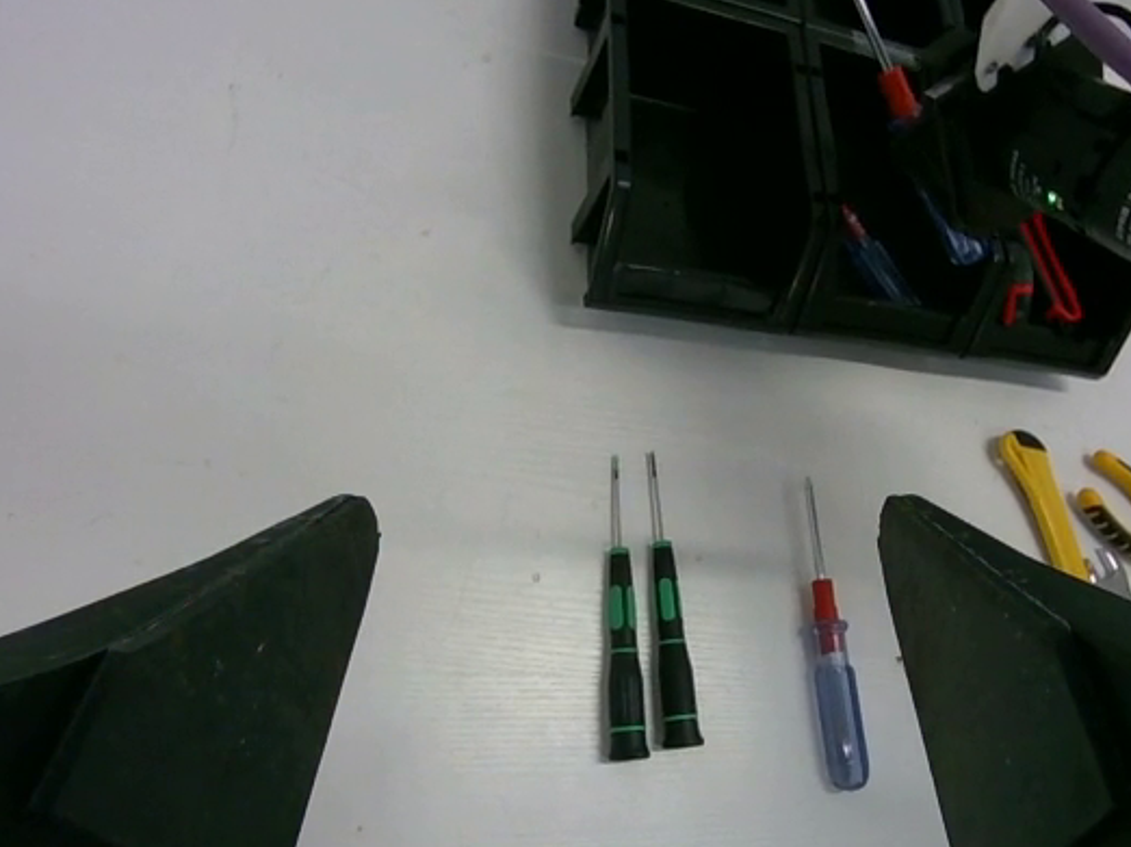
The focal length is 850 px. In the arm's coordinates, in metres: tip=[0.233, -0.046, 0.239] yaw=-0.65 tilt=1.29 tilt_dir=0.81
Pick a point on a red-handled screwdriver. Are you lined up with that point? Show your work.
Red-handled screwdriver: at (895, 85)
Going straight down, the gripper lands at: (440, 662)
Error right in the picture ≈ 0.165 m
Error up in the picture ≈ 0.246 m
Picture right, in the arm's axes = (cos(yaw), sin(yaw)) = (cos(-0.65), sin(-0.65)) = (0.796, -0.605)
Picture up, in the arm's axes = (-sin(yaw), cos(yaw)) = (0.605, 0.796)
Move = error right × picture right + error up × picture up = 0.165 × (0.796, -0.605) + 0.246 × (0.605, 0.796) = (0.280, 0.096) m
New position = tip + move = (0.233, -0.046) + (0.280, 0.096) = (0.513, 0.050) m
Length of the move = √(0.280² + 0.096²) = 0.296 m
Lined up (within 0.02 m)? 0.296 ≥ 0.02, so no
